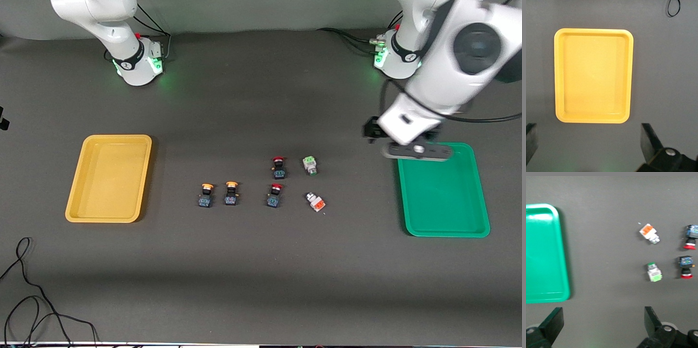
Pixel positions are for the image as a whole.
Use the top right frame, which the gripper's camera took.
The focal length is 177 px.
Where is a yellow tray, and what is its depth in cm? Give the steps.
Location: (594, 75)
Edges: (592, 123), (594, 29)
Span in pixels = √((594 − 592)² + (123 − 29)²) = 94 px
Physical span ≈ 33.7 cm
Depth = focal length × physical span ÷ span in pixels = 177 × 33.7 ÷ 94 = 63.5 cm
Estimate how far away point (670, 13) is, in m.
0.60
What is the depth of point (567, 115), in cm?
65.4
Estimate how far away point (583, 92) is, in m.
0.65
